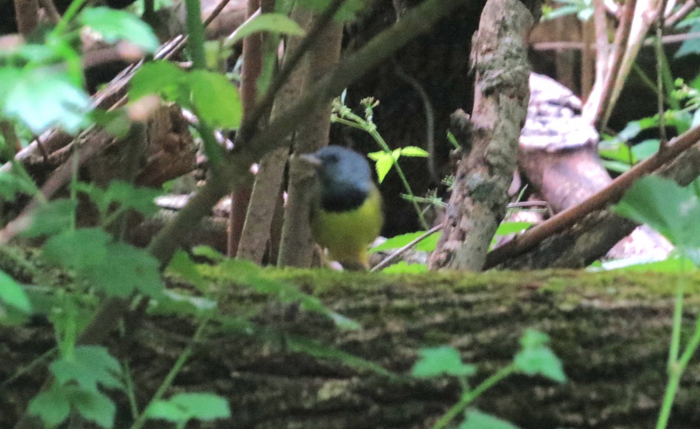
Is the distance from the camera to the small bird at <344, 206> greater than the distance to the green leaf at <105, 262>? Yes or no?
yes
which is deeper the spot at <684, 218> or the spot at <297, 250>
the spot at <297, 250>
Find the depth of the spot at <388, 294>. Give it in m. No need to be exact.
0.61 m
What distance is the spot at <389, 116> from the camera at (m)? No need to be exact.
1.14 m
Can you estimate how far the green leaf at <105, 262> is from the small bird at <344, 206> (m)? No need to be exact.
0.39 m
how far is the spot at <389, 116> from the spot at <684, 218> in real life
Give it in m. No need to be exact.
0.65 m
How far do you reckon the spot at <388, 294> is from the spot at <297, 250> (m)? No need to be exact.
0.25 m
